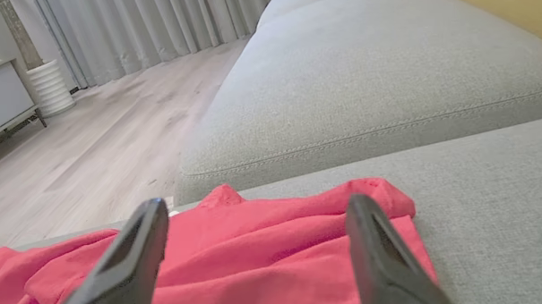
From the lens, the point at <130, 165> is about 1.7m away.
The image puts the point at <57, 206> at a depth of 1.5m.
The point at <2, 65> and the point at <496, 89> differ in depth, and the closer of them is the point at <496, 89>.
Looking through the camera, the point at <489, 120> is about 0.5m away.
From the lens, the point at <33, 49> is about 3.1m away.
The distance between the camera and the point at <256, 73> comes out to 0.9m.
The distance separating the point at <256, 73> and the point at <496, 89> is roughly 0.4m.
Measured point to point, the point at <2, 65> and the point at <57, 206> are 1.6m apart.
